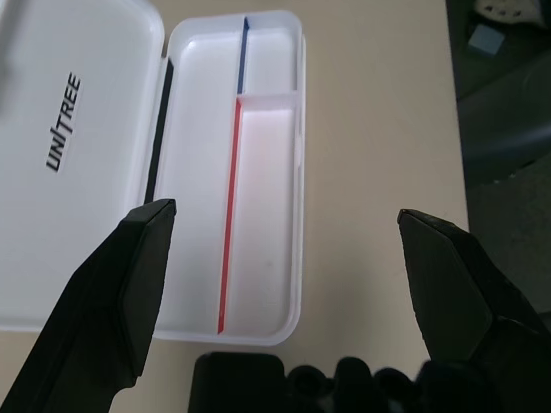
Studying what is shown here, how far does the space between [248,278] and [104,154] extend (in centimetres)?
10.2

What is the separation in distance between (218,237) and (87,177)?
7.4 cm

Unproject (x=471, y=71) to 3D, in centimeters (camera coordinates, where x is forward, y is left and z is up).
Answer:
(106.6, -52.2, 36.0)

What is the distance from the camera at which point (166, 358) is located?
198 mm

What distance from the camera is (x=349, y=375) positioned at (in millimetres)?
62

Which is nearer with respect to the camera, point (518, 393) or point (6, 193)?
point (518, 393)

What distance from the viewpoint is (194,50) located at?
258 mm

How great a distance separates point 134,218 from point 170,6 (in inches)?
9.36

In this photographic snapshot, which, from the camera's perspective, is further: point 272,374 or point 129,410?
point 129,410

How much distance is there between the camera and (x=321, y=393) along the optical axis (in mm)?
61

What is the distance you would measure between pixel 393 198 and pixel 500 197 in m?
0.83

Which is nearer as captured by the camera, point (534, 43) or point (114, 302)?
point (114, 302)

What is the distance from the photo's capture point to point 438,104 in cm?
22.4

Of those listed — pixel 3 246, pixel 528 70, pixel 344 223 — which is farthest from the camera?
pixel 528 70

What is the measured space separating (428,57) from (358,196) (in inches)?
3.81

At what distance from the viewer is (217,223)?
0.21 meters

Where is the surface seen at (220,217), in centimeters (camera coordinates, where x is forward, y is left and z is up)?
(21.6, 3.0, -0.6)

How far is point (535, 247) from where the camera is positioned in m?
0.87

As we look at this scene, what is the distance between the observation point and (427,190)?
208mm

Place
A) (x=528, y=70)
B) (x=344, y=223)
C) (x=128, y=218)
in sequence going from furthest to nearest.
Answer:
(x=528, y=70) → (x=344, y=223) → (x=128, y=218)

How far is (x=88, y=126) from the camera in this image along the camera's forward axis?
0.20m

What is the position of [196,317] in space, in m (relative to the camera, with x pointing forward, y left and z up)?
(0.200, 0.040, -0.056)
